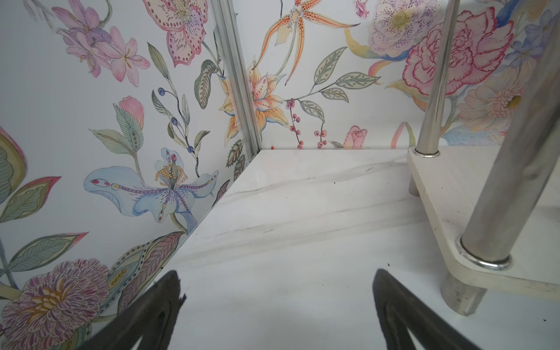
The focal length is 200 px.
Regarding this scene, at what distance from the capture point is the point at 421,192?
8.98 inches

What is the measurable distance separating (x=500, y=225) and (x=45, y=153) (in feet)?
1.305

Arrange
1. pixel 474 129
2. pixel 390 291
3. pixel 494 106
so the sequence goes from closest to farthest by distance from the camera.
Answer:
1. pixel 390 291
2. pixel 494 106
3. pixel 474 129

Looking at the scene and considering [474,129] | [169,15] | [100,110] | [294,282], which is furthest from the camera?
[474,129]

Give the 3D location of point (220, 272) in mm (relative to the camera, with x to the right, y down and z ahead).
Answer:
(-71, 121, 249)

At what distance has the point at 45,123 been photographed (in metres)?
0.206

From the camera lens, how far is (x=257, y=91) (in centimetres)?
51.9

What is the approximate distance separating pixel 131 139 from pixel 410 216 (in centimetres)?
40.8

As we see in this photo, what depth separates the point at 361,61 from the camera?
41.9 centimetres

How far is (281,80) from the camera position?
0.487 metres

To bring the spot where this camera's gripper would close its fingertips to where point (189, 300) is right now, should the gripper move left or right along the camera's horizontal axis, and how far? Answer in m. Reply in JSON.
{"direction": "left", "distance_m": 0.100}

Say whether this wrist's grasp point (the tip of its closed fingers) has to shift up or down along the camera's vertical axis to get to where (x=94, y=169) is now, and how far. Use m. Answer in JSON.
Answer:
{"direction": "up", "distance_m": 0.050}

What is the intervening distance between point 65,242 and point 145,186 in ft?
0.348

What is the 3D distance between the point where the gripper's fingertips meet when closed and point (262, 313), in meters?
0.139

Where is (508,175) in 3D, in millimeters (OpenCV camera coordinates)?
(134, 3, 114)

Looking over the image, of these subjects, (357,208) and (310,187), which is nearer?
(357,208)

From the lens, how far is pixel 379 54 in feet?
1.328

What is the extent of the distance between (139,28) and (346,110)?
1.364 ft

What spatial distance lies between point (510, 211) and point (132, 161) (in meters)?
0.393

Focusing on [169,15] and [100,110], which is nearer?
[100,110]

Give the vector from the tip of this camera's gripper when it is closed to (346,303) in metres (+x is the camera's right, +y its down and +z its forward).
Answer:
(0.070, 0.074, 0.102)

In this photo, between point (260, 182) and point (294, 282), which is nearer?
point (294, 282)

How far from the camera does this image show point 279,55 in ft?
1.520

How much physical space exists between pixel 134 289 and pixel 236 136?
0.359 meters

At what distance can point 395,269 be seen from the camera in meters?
0.214

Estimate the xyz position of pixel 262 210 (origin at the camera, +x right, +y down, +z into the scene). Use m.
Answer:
(-0.024, 0.064, 0.333)

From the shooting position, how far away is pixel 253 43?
0.467 meters
